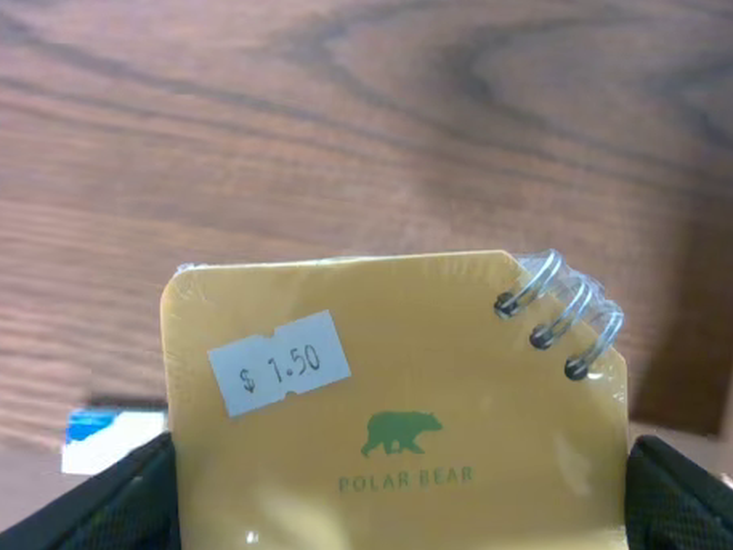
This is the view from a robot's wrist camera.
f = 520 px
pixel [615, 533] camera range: 3.4 in
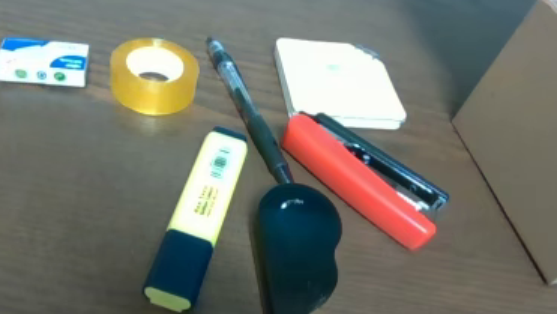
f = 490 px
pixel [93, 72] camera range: 12.2 in
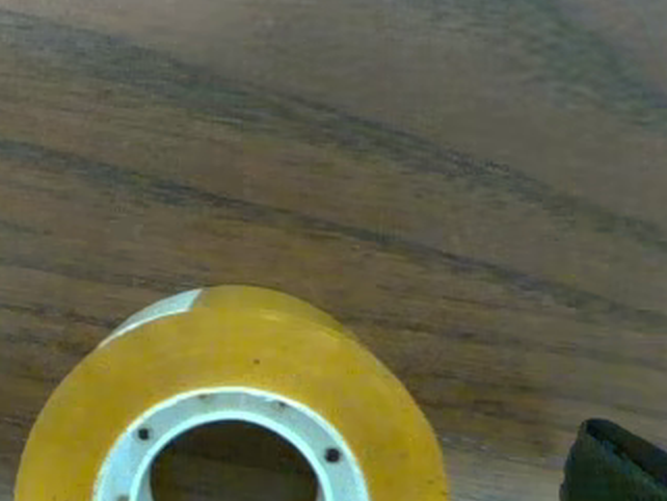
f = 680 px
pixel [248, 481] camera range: 4.1 in
